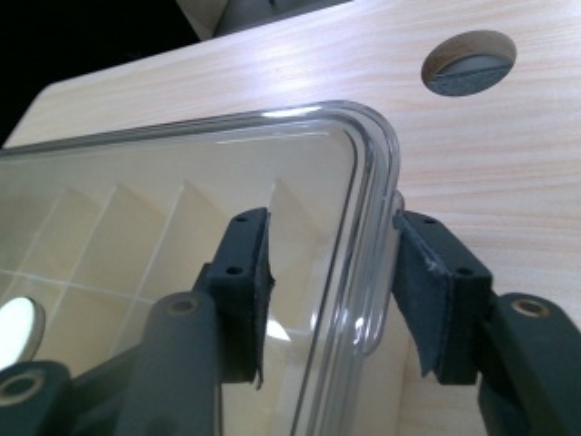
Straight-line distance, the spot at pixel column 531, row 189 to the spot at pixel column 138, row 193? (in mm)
In the real scene, the spot at pixel column 531, row 189 and the spot at pixel column 138, row 193 are separated by 194 mm, point to point.
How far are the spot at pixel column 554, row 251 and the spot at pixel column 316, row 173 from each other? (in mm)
The segment joining the spot at pixel column 554, row 251 and the spot at pixel column 316, row 173 has a length of 104 mm.
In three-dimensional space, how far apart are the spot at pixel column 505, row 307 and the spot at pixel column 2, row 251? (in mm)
In the real scene, the spot at pixel column 505, row 307 and the spot at pixel column 2, row 251 are separated by 293 mm, point to point.
